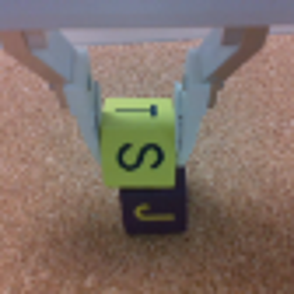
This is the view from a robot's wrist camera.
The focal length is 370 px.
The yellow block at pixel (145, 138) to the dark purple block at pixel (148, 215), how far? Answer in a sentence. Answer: The dark purple block at pixel (148, 215) lies at a distance from the yellow block at pixel (145, 138) of about 1.8 inches.
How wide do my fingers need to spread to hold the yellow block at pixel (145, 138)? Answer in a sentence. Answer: The yellow block at pixel (145, 138) is roughly 1.3 inches across.
